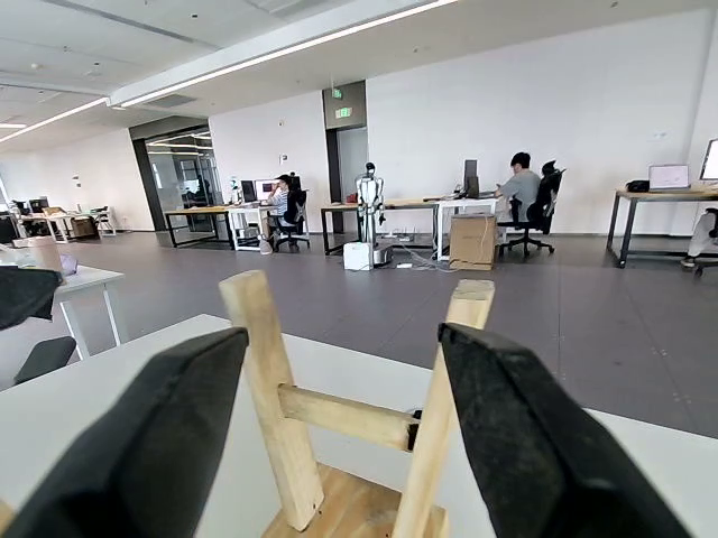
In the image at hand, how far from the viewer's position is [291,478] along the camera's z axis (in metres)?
0.220

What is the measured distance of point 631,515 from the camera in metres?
0.048

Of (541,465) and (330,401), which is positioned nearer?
(541,465)

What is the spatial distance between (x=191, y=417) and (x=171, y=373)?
0.033ft

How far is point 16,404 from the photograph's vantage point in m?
0.491

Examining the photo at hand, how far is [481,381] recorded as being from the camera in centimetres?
7.4

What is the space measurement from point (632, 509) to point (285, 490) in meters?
0.217

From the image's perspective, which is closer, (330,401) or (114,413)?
(114,413)

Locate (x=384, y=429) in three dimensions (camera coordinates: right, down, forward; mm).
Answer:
(18, 74, 192)

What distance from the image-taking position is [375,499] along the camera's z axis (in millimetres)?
262

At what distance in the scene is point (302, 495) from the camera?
227 millimetres

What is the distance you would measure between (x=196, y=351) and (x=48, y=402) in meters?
0.596

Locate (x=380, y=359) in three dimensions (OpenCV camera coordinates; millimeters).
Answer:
(43, 91, 514)

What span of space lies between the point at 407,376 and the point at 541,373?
41.2 centimetres

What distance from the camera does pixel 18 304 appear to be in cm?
16.8

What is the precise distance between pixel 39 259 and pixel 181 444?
150.8 centimetres

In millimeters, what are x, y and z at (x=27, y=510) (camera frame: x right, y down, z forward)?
(-46, 30, 46)

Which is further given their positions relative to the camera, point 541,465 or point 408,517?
point 408,517

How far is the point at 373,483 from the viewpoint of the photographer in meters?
0.276

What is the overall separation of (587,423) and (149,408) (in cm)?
7.7

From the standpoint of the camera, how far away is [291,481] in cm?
22.1
